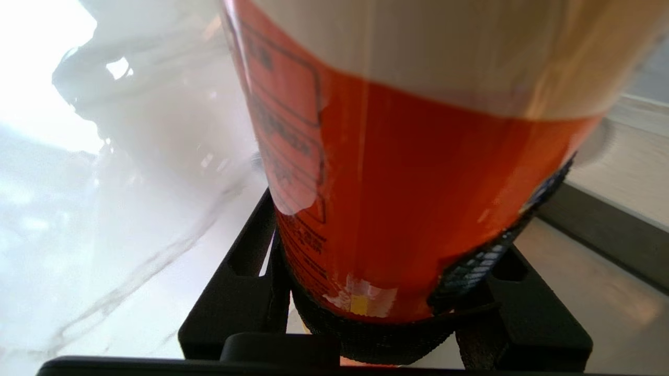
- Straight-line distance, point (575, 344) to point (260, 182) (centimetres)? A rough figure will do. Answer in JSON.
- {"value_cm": 44}
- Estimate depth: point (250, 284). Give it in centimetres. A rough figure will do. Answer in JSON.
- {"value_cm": 7}
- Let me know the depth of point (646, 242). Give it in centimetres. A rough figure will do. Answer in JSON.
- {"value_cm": 41}
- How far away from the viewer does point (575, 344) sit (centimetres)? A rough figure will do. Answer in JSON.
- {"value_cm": 6}
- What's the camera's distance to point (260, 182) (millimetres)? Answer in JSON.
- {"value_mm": 476}
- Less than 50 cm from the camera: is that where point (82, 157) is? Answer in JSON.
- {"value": true}
